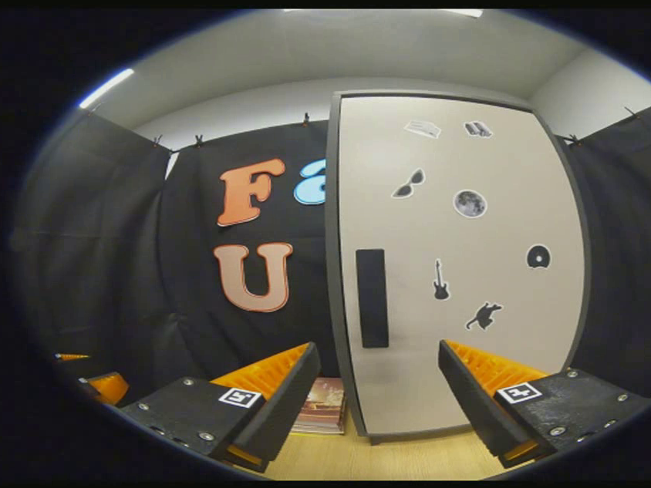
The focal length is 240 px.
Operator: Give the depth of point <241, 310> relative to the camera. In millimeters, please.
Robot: I'd estimate 818 mm.
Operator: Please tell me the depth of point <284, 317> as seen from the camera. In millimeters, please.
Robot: Its depth is about 816 mm.
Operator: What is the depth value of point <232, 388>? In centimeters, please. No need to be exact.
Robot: Roughly 7 cm from the viewpoint.
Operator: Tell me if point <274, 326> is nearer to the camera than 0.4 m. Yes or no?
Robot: No
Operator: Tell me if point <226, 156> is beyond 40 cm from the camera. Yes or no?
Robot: Yes
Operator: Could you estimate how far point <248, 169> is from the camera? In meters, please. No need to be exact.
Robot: Depth: 0.87 m.
